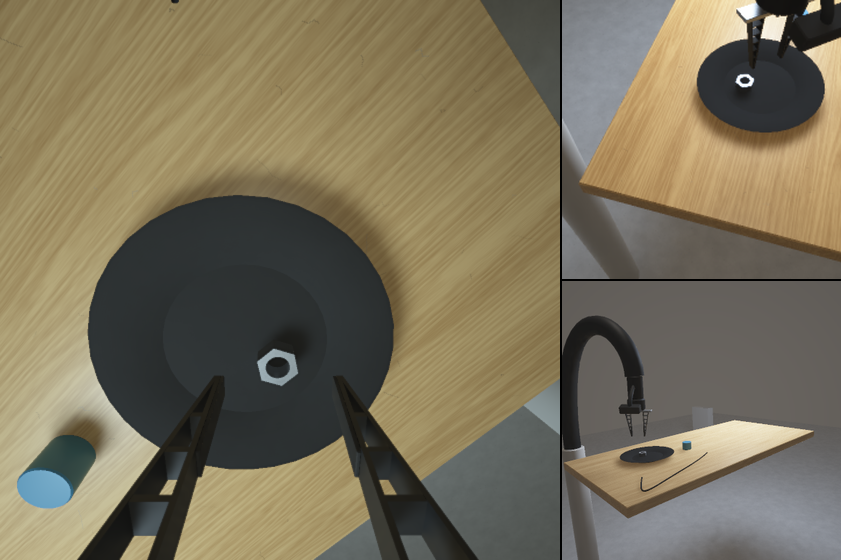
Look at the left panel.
Query: Quick check: how far is the plate at pixel <225, 312> from the cylinder at pixel <56, 472>?
a: 84 mm b: 160 mm
Result: b
Query: Let me know the depth of the cylinder at pixel <56, 472>.
a: 112 mm b: 198 mm
Result: b
Query: need distance the nut at pixel <277, 372> to the spot at <296, 129>
a: 442 mm b: 161 mm c: 316 mm d: 225 mm
Result: b
Query: Estimate the true distance between the spot at <324, 494> and the spot at <540, 87>.
a: 1894 mm b: 1317 mm
Result: b
Query: If you stretched a string from the spot at <194, 360> straight to the spot at <312, 114>, how long would it be?
a: 180 mm b: 389 mm
Result: a
Query: What's the spatial distance between the spot at <326, 546> and the spot at <125, 274>?
a: 308 mm b: 172 mm
Result: a
Query: Please identify which of the spot at <540, 87> and the spot at <194, 360> is nearest the camera.
a: the spot at <540, 87> b: the spot at <194, 360>
Result: b
Query: Tell me the distance from the viewpoint to the plate at pixel <225, 312>.
a: 99 mm b: 141 mm c: 199 mm
Result: c
